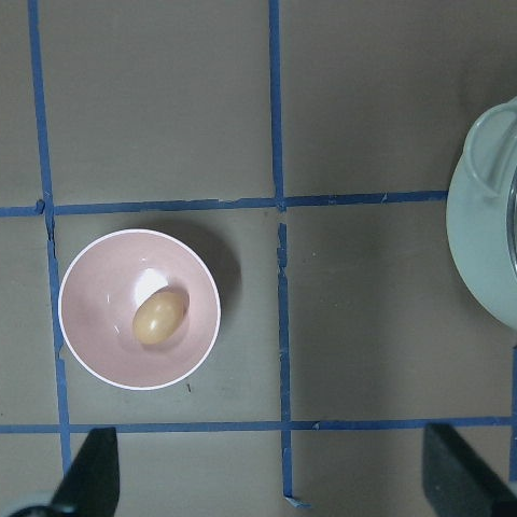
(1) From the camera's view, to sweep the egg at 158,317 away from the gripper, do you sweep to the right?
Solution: No
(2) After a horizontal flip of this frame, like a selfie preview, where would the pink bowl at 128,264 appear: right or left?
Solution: Right
